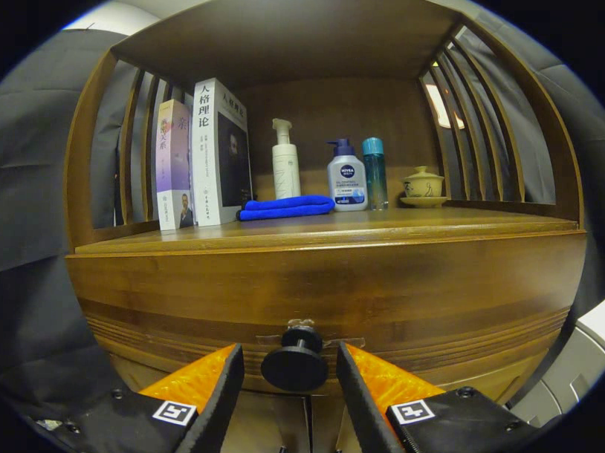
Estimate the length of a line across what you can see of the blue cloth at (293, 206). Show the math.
Physical size ≈ 13.6 cm
Edges: (240, 211), (333, 203)
Size in pixels = sqrt((333 - 240)^2 + (211 - 203)^2) = 93 px
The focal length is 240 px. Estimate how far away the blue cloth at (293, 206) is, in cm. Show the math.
Depth = focal length * physical size / size in pixels = 240 * 13.6 / 93 = 35.1 cm
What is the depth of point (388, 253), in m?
0.15
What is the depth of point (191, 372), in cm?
10.2
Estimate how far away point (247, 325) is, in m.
0.17
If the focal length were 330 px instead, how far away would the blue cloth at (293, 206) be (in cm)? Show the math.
Depth = focal length * physical size / size in pixels = 330 * 13.6 / 93 = 48.3 cm
